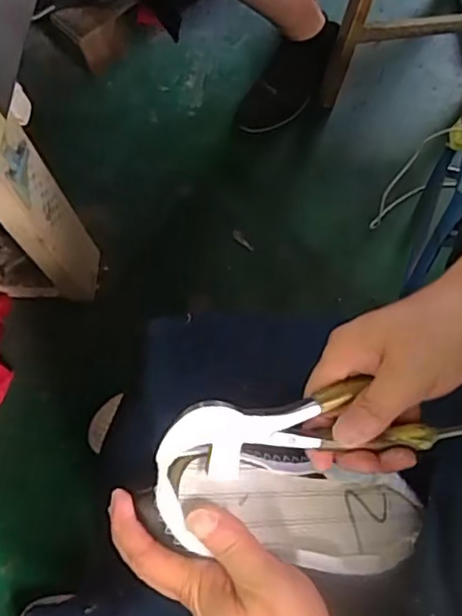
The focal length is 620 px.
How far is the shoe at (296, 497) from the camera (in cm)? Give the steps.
Edges: (137, 493), (419, 530)
Real span across the view ≈ 18.2 cm
Apparent span = sqrt((419 - 137)^2 + (530 - 493)^2) = 284 px
Depth = focal length * real span / apparent span = 620 * 18.2 / 284 = 39.7 cm
